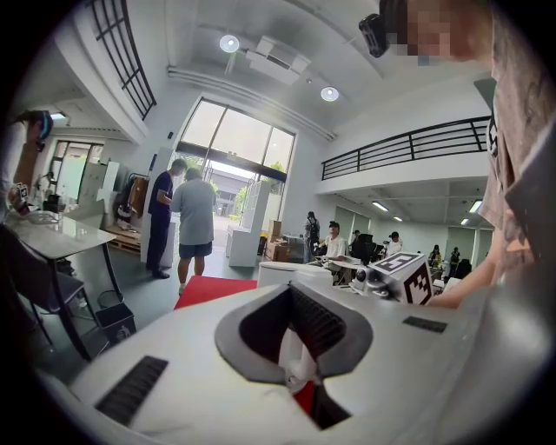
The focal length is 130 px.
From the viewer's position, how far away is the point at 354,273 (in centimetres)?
173.9

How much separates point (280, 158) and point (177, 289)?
386.9 centimetres

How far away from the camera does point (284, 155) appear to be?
377.5 centimetres

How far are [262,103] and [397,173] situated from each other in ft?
12.438

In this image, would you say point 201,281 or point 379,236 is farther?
point 379,236

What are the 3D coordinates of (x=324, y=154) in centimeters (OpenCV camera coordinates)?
(140.5, -223.5, 408.2)

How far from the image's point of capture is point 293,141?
3825 mm

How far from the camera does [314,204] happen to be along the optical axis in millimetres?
4030

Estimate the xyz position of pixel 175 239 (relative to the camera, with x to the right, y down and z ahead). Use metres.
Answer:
(-1.745, 0.318, 1.753)

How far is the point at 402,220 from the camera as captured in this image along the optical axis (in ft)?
14.124

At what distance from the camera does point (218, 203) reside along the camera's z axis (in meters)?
3.354

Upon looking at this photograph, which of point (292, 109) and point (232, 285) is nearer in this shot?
point (232, 285)

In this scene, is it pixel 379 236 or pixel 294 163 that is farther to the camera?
pixel 379 236

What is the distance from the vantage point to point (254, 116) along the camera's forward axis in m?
3.235

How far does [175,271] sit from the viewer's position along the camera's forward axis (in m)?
1.572

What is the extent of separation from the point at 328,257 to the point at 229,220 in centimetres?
283.4

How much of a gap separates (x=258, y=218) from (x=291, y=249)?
4.371 ft

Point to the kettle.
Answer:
(291, 272)
